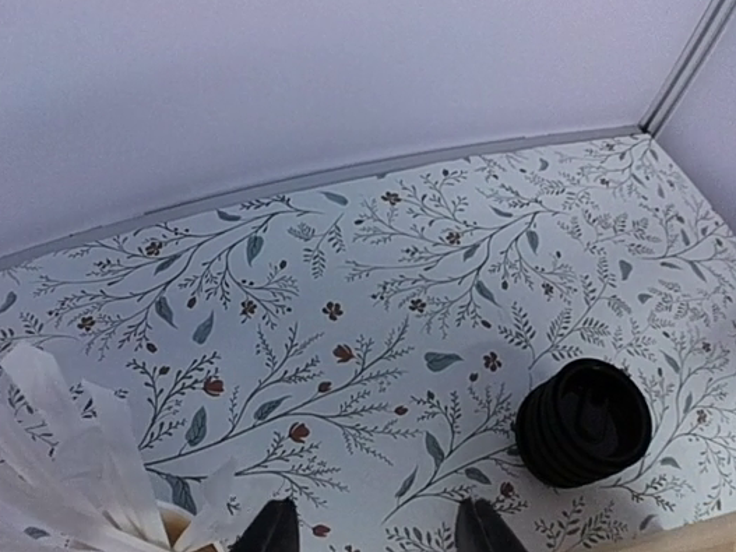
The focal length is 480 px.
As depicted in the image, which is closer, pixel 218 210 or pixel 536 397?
pixel 536 397

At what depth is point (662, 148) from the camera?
70.2cm

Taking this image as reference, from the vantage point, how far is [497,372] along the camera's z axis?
1.272 ft

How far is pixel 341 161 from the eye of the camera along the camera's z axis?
50.3cm

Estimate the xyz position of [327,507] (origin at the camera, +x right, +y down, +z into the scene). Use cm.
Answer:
(-2.9, 16.3, 30.8)

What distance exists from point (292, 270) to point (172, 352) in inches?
4.98

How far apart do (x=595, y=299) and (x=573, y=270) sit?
3.9cm

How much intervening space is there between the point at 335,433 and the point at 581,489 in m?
0.207

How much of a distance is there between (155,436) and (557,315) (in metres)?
0.368

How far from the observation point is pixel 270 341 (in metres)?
0.374

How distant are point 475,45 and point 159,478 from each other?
0.483 metres

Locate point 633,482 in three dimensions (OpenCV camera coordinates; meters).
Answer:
(0.230, 0.180, 0.343)

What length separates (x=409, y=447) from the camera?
34.2 centimetres

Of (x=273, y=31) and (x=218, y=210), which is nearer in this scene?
(x=273, y=31)

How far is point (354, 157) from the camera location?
0.506m

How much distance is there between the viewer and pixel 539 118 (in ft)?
1.922

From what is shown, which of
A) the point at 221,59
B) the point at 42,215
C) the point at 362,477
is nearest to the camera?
the point at 362,477

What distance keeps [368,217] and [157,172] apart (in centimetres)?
20.9

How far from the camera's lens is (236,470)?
1.027 ft

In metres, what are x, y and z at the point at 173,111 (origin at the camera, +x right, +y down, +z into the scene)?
(-0.166, -0.141, 0.369)

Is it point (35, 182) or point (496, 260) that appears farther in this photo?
point (496, 260)

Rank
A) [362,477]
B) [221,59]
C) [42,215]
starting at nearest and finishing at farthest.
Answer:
[362,477]
[221,59]
[42,215]

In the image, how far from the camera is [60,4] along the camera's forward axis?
24.7 centimetres
